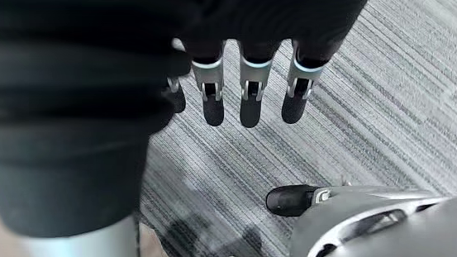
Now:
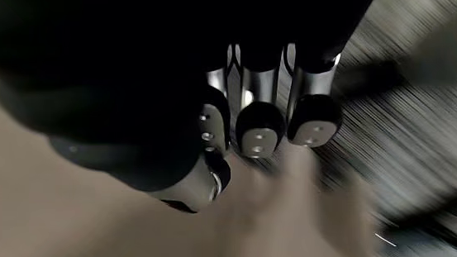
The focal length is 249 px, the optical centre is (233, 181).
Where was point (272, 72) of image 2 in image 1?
on the gripper
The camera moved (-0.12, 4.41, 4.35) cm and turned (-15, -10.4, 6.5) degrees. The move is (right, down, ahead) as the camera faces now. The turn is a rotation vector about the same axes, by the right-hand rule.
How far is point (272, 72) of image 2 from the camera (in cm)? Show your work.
Same point in image 1: it moves with the camera, so can't triangulate
Estimated depth: about 10.7 cm
